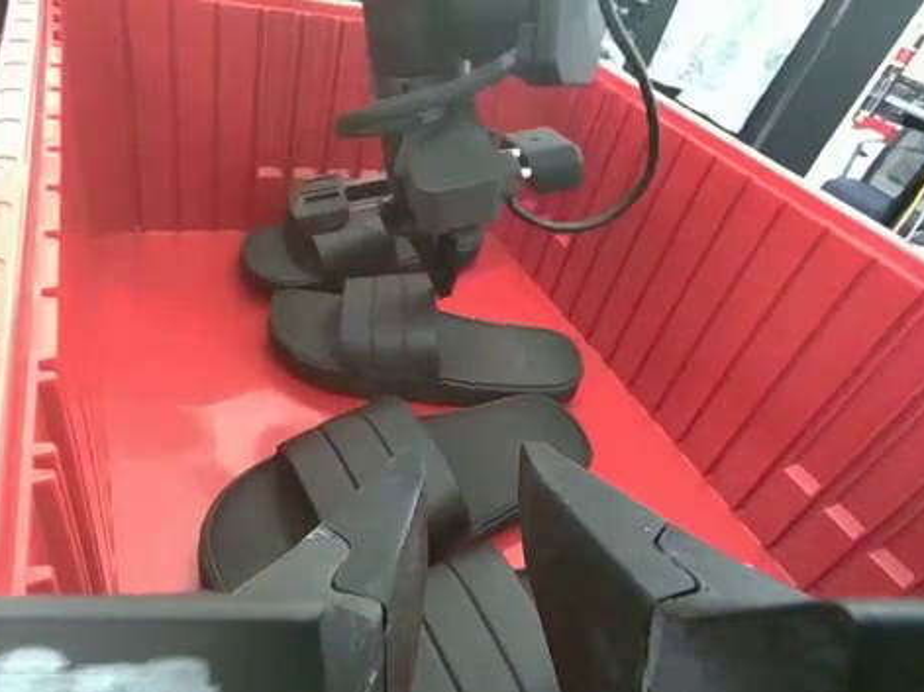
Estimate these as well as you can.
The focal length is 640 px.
end effector approach offset of the black slide at pixel column 369, row 342 (mm): 322
the black slide at pixel column 369, row 342 horizontal offset from tool tip (mm; use signs: + is right): -42
